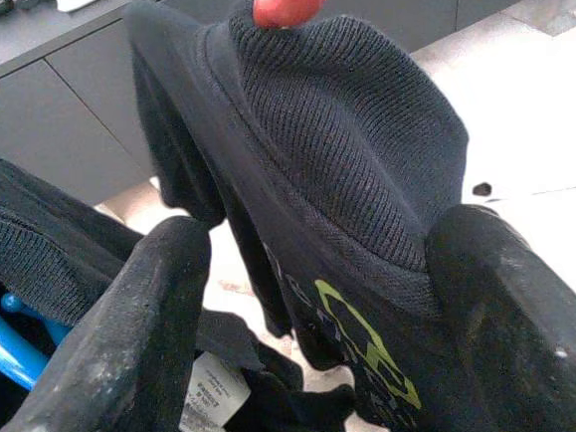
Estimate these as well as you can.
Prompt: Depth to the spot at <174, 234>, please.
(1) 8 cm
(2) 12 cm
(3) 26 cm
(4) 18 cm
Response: 1

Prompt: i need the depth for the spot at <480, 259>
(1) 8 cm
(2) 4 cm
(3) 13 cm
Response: 1

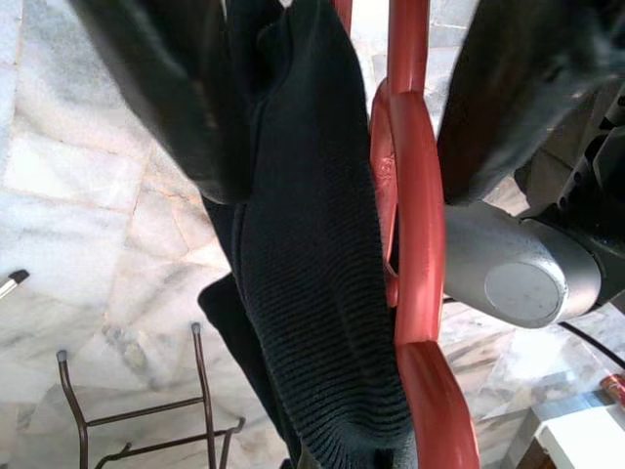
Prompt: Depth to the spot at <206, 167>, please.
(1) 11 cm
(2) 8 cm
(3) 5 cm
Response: 2

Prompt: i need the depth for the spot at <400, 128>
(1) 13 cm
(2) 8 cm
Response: 2

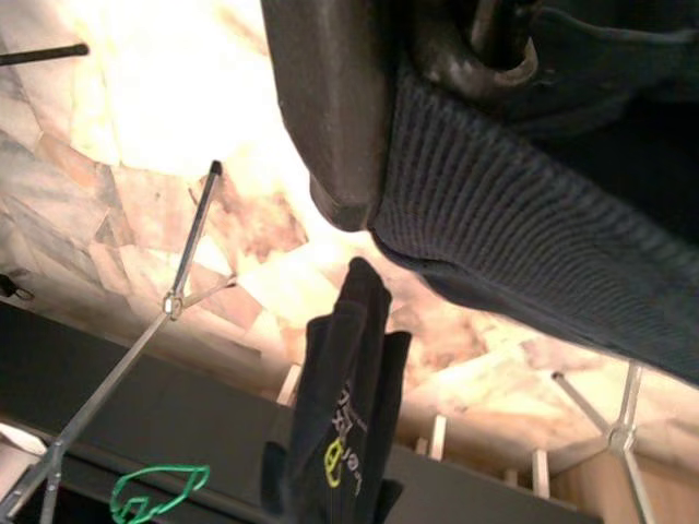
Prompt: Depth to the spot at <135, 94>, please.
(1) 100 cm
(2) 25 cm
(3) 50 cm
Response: 1

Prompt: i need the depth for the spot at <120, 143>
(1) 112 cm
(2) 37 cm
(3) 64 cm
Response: 1

